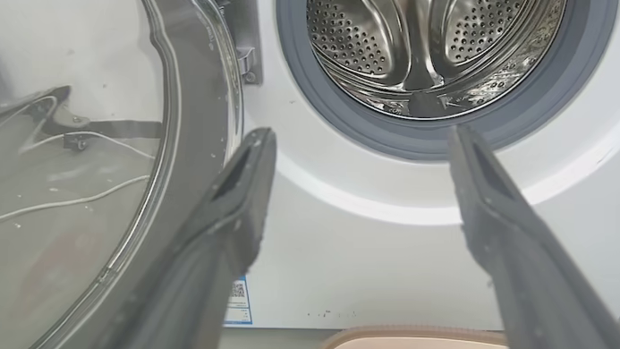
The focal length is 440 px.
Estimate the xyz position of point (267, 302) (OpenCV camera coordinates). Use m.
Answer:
(-0.057, 0.176, 0.654)

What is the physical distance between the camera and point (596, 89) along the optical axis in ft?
1.433

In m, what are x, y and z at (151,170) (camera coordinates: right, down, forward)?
(-0.118, -0.004, 0.354)

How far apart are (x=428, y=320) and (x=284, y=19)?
1.518ft

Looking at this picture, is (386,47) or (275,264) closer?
(275,264)

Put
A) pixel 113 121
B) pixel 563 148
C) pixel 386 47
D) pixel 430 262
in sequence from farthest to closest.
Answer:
1. pixel 386 47
2. pixel 430 262
3. pixel 563 148
4. pixel 113 121

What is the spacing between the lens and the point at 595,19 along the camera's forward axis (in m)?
0.394

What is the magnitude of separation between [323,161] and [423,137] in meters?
0.122

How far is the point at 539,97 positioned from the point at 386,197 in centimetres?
21.5

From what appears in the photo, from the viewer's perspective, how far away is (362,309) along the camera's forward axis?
0.643 metres

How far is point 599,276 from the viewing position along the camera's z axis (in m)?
0.565

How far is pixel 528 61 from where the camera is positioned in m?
0.480

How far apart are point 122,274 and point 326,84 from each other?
25.8cm

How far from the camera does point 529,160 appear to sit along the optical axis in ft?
1.622

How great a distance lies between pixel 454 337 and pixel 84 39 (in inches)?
18.59

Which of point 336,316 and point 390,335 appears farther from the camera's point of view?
point 336,316

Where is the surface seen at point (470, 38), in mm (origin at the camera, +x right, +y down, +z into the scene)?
(302, -257, 782)

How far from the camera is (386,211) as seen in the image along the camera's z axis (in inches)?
21.55

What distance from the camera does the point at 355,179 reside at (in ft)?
1.760

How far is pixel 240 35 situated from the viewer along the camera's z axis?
44.4cm

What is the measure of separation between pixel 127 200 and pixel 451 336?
380mm

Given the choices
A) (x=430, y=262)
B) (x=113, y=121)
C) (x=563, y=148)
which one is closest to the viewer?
(x=113, y=121)

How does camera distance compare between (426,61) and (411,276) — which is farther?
(426,61)
